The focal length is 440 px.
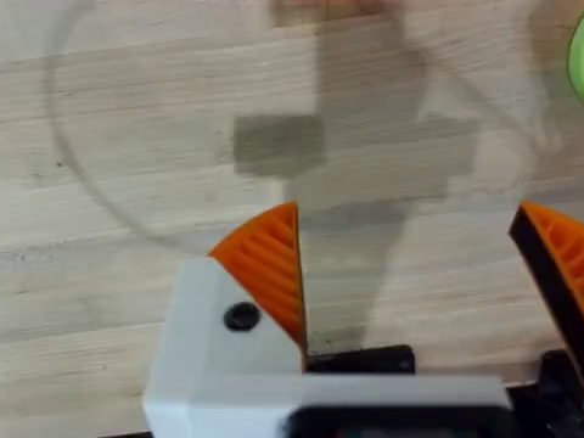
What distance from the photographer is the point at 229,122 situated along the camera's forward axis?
325 millimetres

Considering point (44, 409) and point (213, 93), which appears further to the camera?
point (44, 409)

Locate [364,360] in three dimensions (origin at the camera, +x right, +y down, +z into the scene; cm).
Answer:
(6.4, 12.5, 39.0)

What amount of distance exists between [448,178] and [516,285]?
11.8cm

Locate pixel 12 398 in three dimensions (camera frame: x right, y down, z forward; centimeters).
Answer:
(-24.9, 16.0, 39.8)

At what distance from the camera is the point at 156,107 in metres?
0.321

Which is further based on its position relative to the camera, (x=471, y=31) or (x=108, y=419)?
(x=108, y=419)

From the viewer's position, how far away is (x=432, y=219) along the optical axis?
35.4 centimetres

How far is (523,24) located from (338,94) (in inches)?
5.38

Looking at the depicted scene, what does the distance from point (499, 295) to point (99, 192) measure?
0.339m

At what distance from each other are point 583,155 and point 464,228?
4.12 inches

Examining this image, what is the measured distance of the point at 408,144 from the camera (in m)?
0.334

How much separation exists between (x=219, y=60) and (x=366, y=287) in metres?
0.212

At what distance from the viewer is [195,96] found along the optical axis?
0.319 meters

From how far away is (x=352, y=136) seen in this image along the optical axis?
13.06 inches

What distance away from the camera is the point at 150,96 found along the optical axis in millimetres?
318

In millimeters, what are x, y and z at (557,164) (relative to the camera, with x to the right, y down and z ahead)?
(207, -42, 342)

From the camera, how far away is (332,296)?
37.4 cm

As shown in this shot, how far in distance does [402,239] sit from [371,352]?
0.356 ft

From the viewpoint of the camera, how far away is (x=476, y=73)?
319mm
